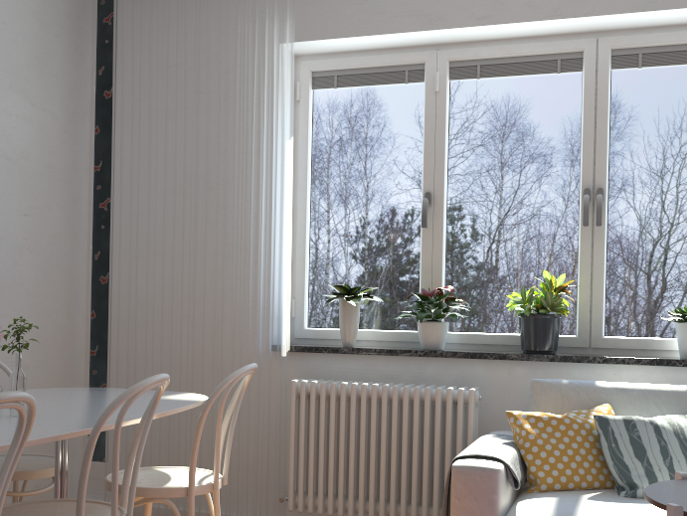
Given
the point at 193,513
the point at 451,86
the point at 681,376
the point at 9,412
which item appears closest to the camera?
the point at 9,412

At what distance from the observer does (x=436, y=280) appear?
14.4 ft

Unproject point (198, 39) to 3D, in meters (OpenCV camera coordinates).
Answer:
(-0.74, -1.11, 4.56)

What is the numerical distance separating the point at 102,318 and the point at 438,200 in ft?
6.24

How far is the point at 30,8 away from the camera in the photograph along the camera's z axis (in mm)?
4328

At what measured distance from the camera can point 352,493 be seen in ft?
13.1

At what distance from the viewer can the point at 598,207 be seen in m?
4.11

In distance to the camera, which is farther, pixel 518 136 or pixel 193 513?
pixel 518 136

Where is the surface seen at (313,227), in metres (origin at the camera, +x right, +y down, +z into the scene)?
(-0.16, -0.16, 4.65)

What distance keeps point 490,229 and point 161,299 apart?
67.0 inches

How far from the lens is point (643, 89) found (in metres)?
4.20

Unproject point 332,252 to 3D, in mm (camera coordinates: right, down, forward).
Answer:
(-58, -30, 4605)

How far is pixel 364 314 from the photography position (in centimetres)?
453

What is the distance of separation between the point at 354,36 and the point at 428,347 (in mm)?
1553

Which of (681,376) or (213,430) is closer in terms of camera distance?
(681,376)

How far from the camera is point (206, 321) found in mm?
4426

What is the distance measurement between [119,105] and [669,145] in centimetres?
274

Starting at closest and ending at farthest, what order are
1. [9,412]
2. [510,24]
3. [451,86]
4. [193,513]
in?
[9,412] < [193,513] < [510,24] < [451,86]

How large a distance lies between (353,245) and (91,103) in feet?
5.34

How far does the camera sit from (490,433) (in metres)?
3.75

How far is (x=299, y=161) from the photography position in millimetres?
4655

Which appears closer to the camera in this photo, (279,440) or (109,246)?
(279,440)

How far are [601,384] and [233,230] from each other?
6.32 feet
